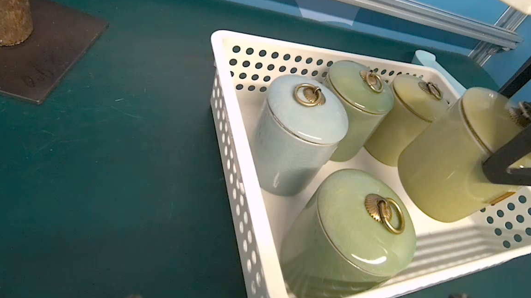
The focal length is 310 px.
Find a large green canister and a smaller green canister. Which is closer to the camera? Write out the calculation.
Large green canister: at (349, 237), depth ~ 19.7 cm
Smaller green canister: at (359, 98), depth ~ 30.7 cm
Compare the depths: 19.7 < 30.7
Answer: large green canister
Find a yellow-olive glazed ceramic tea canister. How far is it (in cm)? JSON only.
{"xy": [440, 161], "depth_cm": 24.1}
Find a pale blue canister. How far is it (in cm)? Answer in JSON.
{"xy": [301, 132], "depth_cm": 24.8}
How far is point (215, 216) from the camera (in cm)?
26.7
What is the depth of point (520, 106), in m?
0.234
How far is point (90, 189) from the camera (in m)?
0.242
